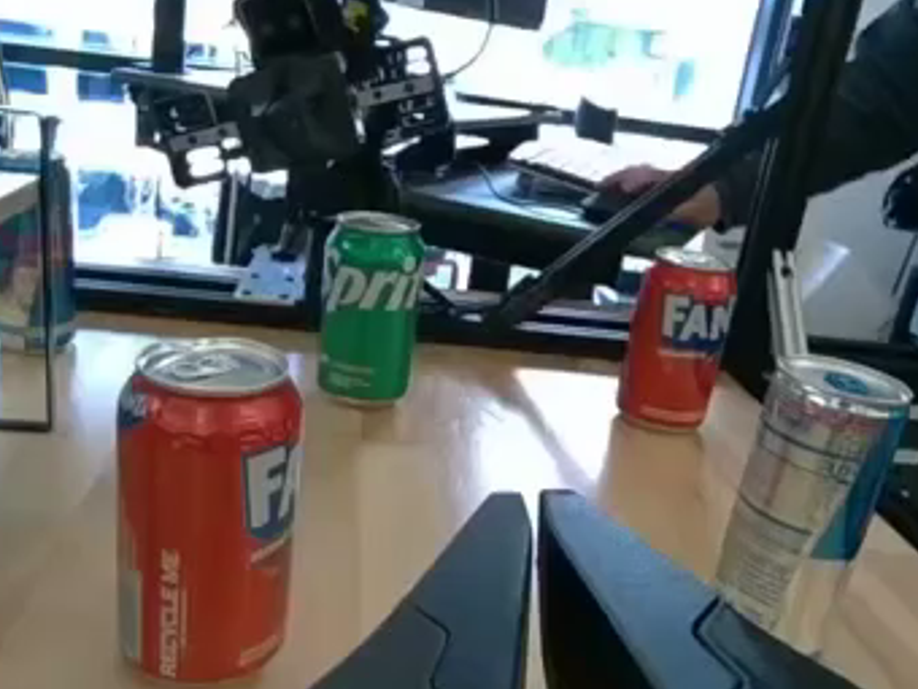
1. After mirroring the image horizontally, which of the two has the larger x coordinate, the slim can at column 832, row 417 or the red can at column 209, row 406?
The red can
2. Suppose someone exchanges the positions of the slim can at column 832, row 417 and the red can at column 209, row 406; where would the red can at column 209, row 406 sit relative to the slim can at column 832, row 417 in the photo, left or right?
Right
